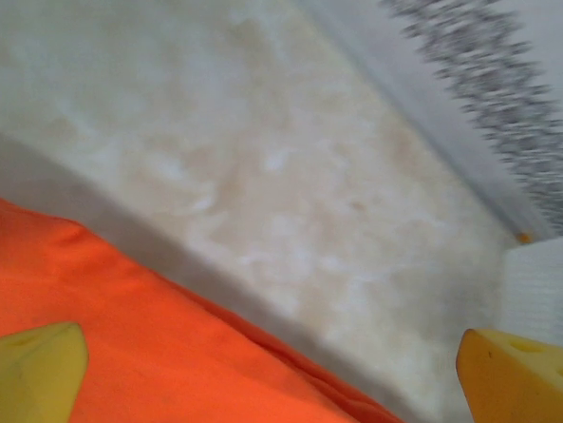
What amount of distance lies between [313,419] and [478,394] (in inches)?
5.86

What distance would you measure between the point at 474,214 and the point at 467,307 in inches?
4.58

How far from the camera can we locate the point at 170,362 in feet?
0.57

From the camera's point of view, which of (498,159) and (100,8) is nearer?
(100,8)

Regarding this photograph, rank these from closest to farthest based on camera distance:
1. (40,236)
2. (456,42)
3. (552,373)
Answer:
(552,373)
(40,236)
(456,42)

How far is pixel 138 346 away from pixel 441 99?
1.164ft

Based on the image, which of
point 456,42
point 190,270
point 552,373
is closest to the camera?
point 552,373

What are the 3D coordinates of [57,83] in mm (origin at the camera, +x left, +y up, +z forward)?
(101, 58, 163)

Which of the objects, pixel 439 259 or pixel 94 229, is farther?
pixel 439 259

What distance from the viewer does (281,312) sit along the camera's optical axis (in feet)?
0.81

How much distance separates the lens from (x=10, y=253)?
5.29 inches

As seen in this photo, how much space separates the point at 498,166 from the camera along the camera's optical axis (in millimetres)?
473

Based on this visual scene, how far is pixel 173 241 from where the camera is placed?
0.20 metres

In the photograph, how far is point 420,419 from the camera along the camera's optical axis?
0.36 m

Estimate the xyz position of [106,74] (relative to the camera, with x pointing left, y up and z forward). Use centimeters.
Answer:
(8.5, 6.7, 17.8)

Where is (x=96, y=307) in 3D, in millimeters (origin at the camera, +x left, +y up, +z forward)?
(78, -41, 155)

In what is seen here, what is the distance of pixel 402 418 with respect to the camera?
342 mm

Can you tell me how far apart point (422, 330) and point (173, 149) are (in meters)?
0.30

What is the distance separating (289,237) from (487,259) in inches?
14.36

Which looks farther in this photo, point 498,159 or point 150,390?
point 498,159

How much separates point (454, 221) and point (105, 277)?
1.290 ft

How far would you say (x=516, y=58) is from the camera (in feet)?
1.03

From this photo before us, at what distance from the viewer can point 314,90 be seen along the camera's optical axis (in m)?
0.28
